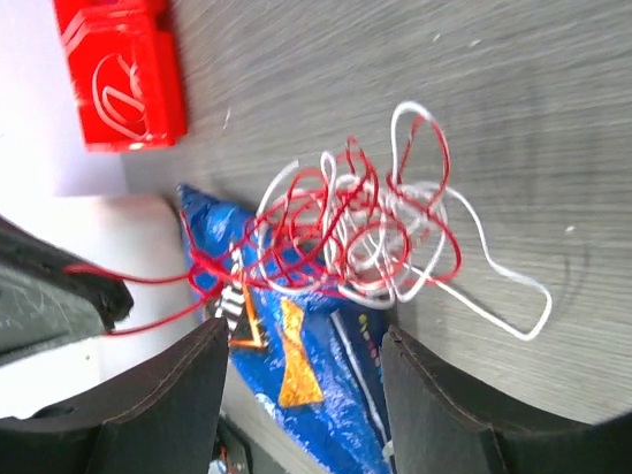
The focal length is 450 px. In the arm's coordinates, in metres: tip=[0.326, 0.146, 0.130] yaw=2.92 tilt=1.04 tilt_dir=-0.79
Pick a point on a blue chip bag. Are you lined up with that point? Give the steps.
Blue chip bag: at (336, 413)
Where the gripper would land if lowered straight down: (504, 262)
Error right in the picture ≈ -0.088 m
Error up in the picture ≈ -0.136 m
Picture right, in the arm's axes = (cos(yaw), sin(yaw)) = (cos(2.92), sin(2.92)) = (-0.976, 0.220)
Picture up, in the arm's axes = (-sin(yaw), cos(yaw)) = (-0.220, -0.976)
Move = error right · picture right + error up · picture up = -0.088 · (-0.976, 0.220) + (-0.136) · (-0.220, -0.976) = (0.116, 0.113) m
New position = tip + move = (0.326, 0.146) + (0.116, 0.113) = (0.442, 0.259) m
Distance to move = √(0.116² + 0.113²) = 0.162 m
Lined up (within 0.02 m)? 0.162 ≥ 0.02, so no
